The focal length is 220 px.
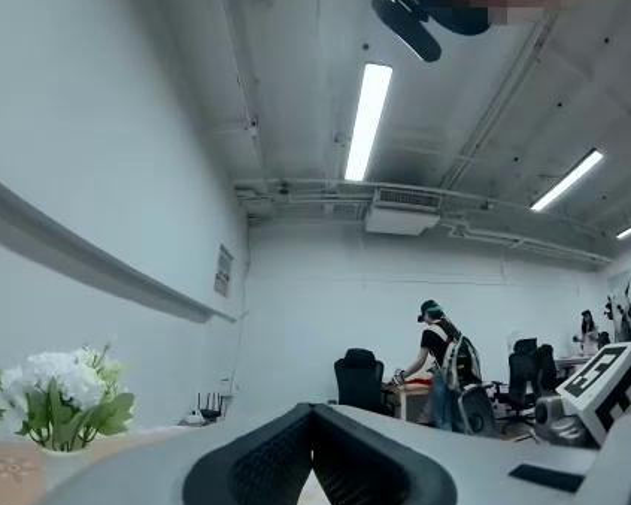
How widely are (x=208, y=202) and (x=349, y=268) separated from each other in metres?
2.02

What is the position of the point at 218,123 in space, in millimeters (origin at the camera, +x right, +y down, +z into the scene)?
(-897, -1255, 1955)

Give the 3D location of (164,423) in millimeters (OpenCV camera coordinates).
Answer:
(-1192, 1288, 1223)

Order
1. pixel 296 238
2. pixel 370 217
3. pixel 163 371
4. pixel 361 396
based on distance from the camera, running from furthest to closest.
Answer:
pixel 296 238 > pixel 370 217 > pixel 361 396 > pixel 163 371

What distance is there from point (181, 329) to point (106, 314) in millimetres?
821

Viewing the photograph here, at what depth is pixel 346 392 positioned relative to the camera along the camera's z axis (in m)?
1.91

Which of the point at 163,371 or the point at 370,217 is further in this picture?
the point at 370,217

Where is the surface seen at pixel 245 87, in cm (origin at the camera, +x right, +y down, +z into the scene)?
(-56.1, -139.5, 167.5)

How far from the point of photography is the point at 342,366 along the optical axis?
2.05 m

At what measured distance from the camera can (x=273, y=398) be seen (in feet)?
7.85

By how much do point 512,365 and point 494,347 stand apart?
100.8cm

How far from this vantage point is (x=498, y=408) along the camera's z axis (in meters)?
1.92

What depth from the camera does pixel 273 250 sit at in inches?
128.52

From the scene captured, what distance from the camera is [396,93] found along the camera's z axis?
2.01m

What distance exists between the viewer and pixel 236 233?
2.85 metres

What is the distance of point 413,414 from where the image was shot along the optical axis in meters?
2.35

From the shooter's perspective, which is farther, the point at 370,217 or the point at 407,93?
the point at 370,217

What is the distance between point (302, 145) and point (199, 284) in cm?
185.9

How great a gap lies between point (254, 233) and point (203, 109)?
187.4 centimetres

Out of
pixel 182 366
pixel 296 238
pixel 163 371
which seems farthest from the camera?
pixel 296 238

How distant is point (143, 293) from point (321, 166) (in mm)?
2365

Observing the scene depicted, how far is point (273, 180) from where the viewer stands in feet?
8.45
